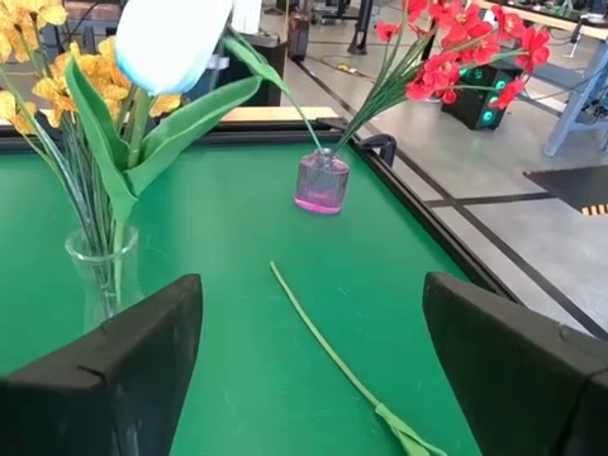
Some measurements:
From the camera, how far is the spot at pixel <156, 392>? 74 millimeters.
Which is closer: the spot at pixel <120, 272>, the spot at pixel <58, 108>? The spot at pixel <58, 108>, it seems.
Tell me how far it is between the spot at pixel <571, 63> and the spot at pixel <120, 272>. Estimated: 3582 millimeters.
Which one's nearer, the spot at pixel <284, 207> or the spot at pixel <571, 63>? That's the spot at pixel <284, 207>.
